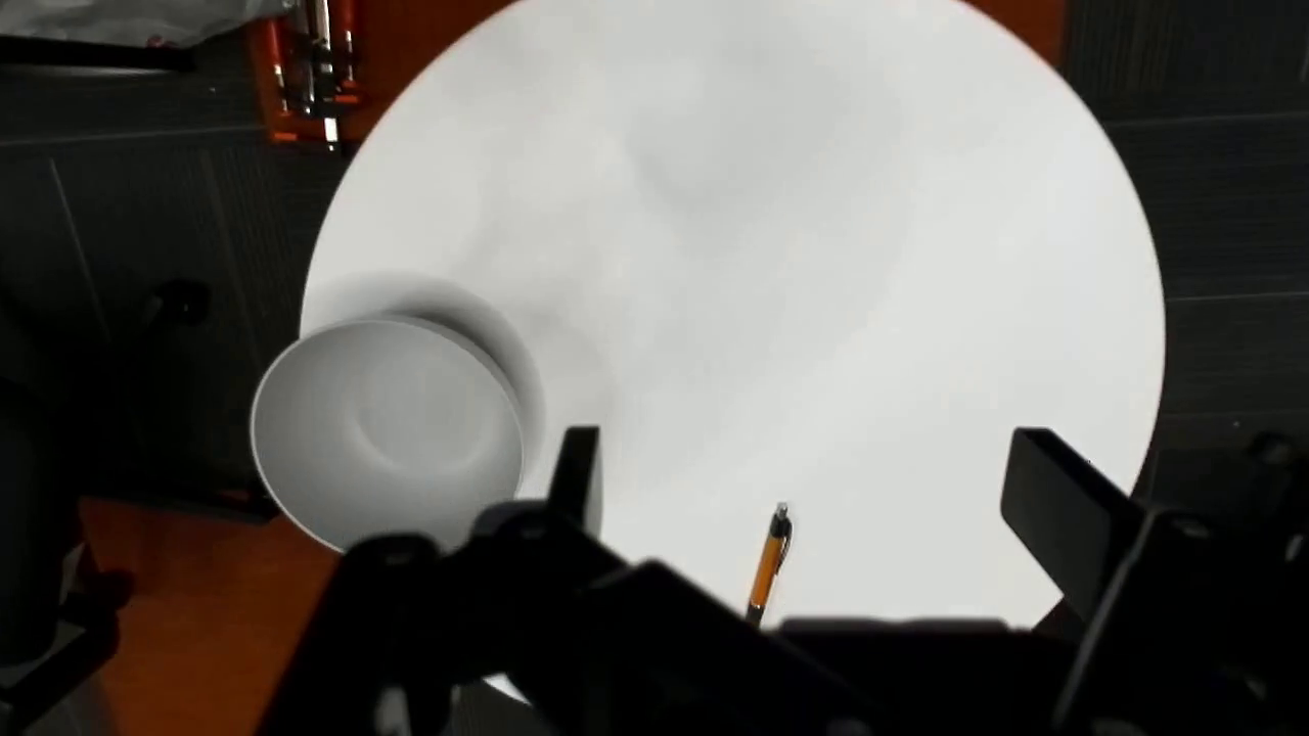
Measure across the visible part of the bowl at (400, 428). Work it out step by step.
Actual size ≈ 16.4 cm
Opposite edges: (251, 439), (521, 429)
Size in the image = √((521 − 251)² + (439 − 429)²) = 270 px
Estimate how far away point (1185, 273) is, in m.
1.250
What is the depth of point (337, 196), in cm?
48.2
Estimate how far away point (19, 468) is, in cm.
83.6
